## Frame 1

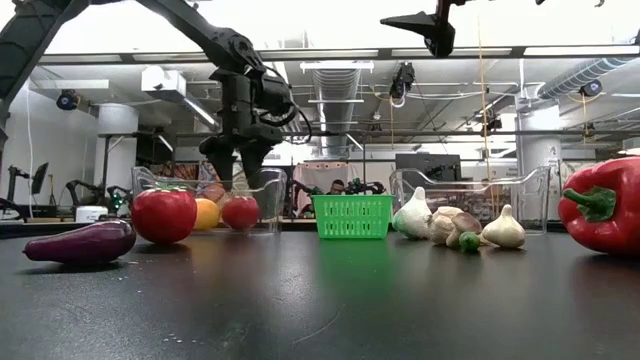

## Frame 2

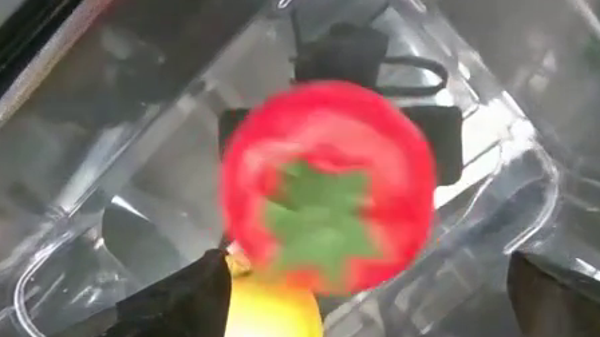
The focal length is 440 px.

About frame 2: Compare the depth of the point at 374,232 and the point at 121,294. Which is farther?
point at 121,294

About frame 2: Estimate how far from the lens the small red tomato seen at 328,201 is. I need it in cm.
11.8

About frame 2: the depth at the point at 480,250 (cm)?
18.7

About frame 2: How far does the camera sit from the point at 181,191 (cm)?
19.0

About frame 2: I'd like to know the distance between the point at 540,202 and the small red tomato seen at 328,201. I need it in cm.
11.5

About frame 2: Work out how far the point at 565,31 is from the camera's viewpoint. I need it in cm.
16.7

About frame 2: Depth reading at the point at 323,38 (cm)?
17.2

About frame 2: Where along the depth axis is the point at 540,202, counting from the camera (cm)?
18.0

